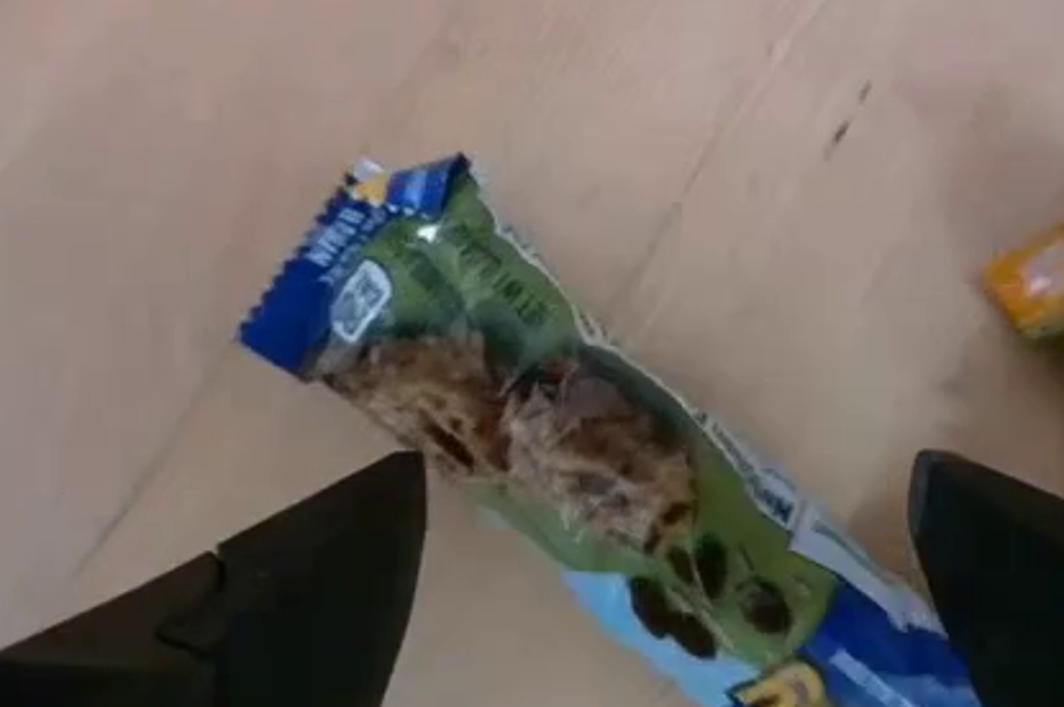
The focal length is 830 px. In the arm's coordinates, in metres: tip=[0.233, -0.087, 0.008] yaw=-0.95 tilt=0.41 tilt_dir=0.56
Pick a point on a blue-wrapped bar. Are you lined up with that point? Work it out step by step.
Blue-wrapped bar: pixel (585, 452)
Spot straight below the gripper: (642, 489)
Gap right in the picture: about -0.007 m
Gap up in the picture: about 0.005 m
Picture right, in the arm's axes = (cos(yaw), sin(yaw)) = (cos(-0.95), sin(-0.95)) = (0.582, -0.813)
Picture up, in the arm's axes = (-sin(yaw), cos(yaw)) = (0.813, 0.582)
Move = gap right * picture right + gap up * picture up = -0.007 * (0.582, -0.813) + 0.005 * (0.813, 0.582) = (0.000, 0.009) m
New position = tip + move = (0.233, -0.087) + (0.000, 0.009) = (0.233, -0.078) m
Length of the move = sqrt(0.000^2 + 0.009^2) = 0.009 m
Lined up (within 0.02 m)? 0.009 < 0.02, so yes
